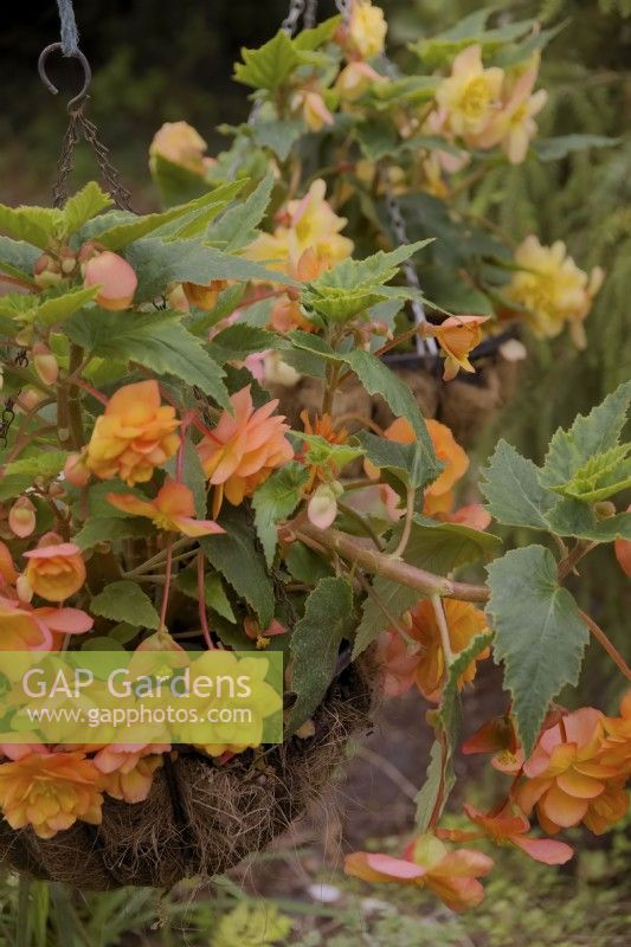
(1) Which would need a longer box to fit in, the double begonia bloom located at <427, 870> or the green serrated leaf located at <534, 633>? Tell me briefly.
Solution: It's the green serrated leaf.
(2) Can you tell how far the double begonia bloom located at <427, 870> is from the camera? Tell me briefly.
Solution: It's 1.23 m away.
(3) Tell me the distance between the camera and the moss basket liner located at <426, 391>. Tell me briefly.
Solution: Around 1.82 m.
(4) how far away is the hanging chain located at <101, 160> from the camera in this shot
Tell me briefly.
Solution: 1.39 m, roughly.
